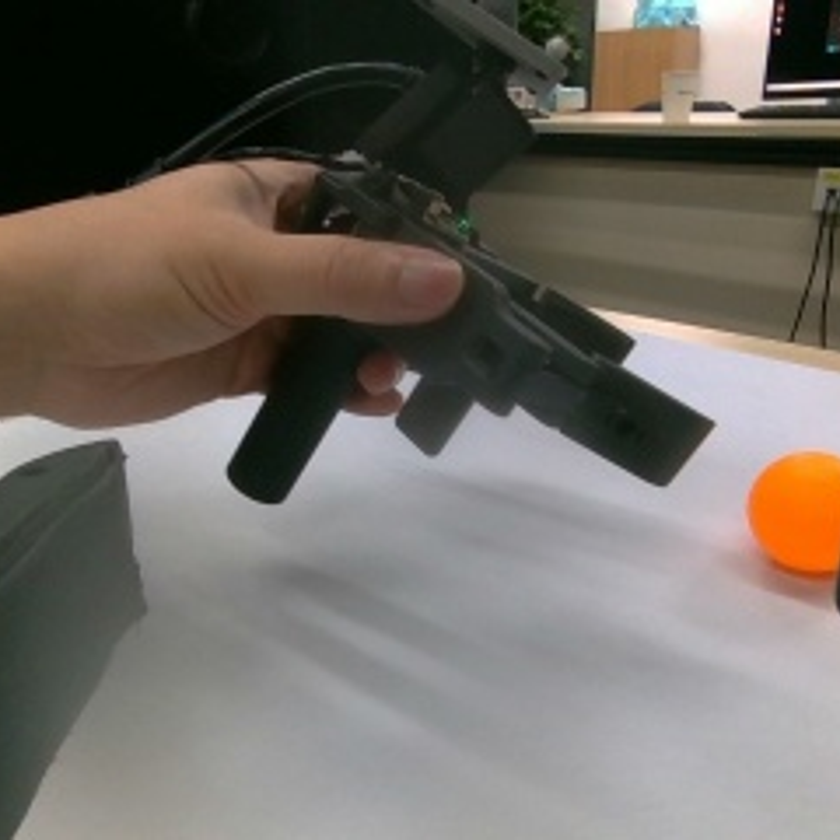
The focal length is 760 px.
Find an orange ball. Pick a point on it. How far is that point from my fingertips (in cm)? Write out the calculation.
Where the fingertips would meet: at (475, 463), depth: about 11.2 cm
Orange ball: at (799, 498), depth: about 24.3 cm
Forward = object depth - fingertip depth = 24.3 - 11.2 = 13.1 cm
Right of the fingertips: about 11.4 cm
Down from the fingertips: about 1.9 cm
Total distance = sqrt(forward^2 + right^2 + down^2) = sqrt(13.1^2 + 11.4^2 + 1.9^2) = 17.5 cm
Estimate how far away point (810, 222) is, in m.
1.42
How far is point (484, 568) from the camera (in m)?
0.27
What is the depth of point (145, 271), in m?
0.20
